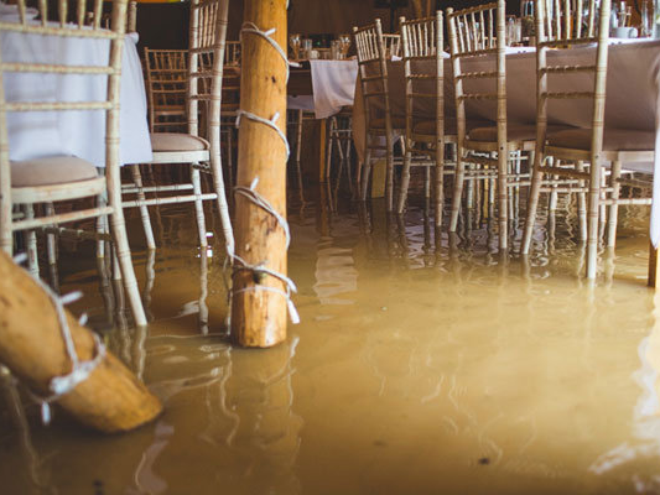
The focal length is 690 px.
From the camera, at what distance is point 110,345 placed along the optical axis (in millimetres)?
1976

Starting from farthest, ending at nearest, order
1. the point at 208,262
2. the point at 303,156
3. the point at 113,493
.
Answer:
the point at 303,156, the point at 208,262, the point at 113,493

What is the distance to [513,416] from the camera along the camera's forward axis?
1526 millimetres

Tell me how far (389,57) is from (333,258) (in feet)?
6.93

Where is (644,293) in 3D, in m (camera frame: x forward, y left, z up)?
(2.44, -1.11, -0.16)

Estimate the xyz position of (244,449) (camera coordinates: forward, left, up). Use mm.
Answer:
(1379, 172, -408)

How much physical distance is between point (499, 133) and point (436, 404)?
188cm

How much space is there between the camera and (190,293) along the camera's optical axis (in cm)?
252

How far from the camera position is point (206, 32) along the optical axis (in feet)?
9.93

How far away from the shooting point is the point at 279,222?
1.97 metres

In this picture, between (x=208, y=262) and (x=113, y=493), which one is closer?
(x=113, y=493)

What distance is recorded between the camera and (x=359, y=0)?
989 centimetres

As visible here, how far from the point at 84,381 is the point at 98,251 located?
1.83 metres

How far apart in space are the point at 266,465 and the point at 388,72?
3.66 meters

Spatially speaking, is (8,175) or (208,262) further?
(208,262)

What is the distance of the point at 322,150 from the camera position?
5.82 metres

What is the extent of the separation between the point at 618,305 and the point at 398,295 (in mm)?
740

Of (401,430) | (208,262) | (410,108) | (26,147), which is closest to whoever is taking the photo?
(401,430)

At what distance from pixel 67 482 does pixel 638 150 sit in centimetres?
225

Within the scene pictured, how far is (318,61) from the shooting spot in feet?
18.0

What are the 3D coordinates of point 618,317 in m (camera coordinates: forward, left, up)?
(2.20, -0.91, -0.22)

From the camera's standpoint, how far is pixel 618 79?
279 cm

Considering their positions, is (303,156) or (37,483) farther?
(303,156)
